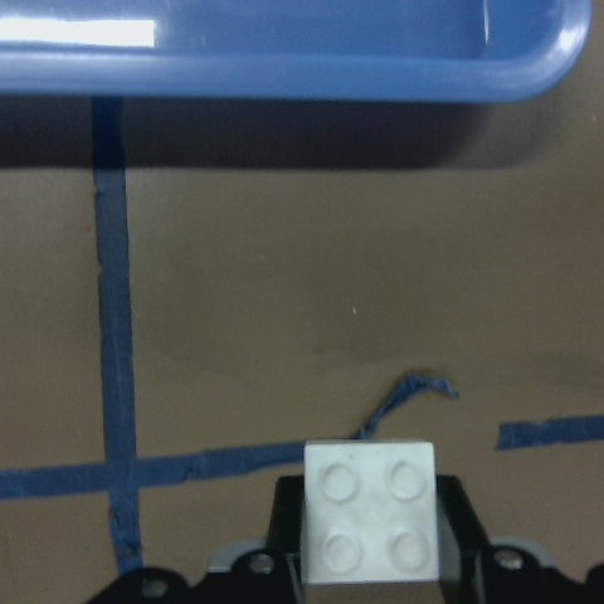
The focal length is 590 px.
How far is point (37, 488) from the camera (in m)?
0.191
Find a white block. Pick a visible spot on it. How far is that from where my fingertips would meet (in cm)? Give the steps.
Where the fingertips would meet: pixel (367, 512), depth ≈ 16.0 cm
White block: pixel (370, 491), depth ≈ 14.2 cm
Ahead = object depth - fingertip depth = 14.2 - 16.0 = -1.8 cm
Right of the fingertips ≈ -0.1 cm
Down from the fingertips ≈ -1.2 cm
Total distance = √(ahead² + right² + down²) = √((-1.8)² + (-0.1)² + (-1.2)²) = 2.2 cm
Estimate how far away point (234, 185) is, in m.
0.206
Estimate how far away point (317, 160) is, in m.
0.212
